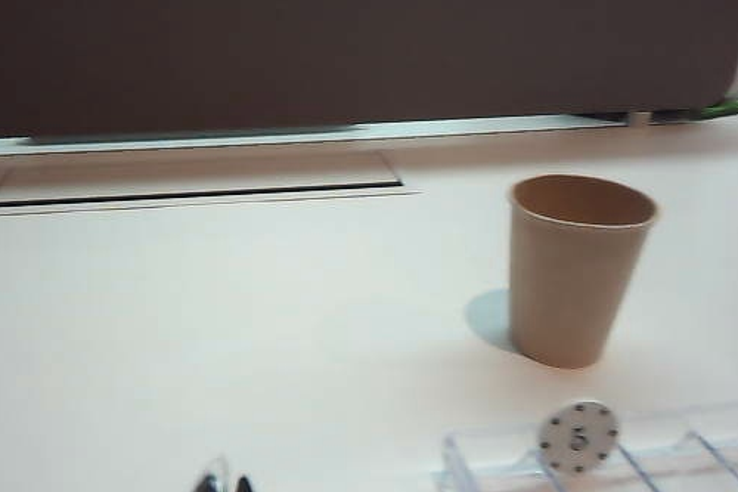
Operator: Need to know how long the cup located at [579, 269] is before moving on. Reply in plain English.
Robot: Looks like 10.8 cm.
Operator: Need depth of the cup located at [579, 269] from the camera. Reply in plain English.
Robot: Estimated at 33.7 cm.
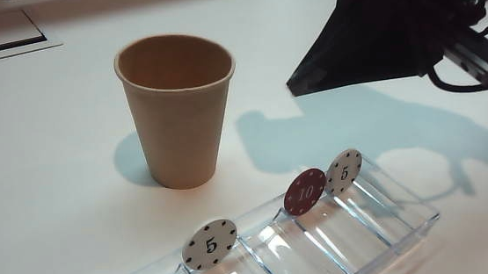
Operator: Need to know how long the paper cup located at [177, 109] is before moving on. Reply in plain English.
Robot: Looks like 10.6 cm.
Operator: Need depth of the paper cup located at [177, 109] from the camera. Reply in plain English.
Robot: Estimated at 24.6 cm.
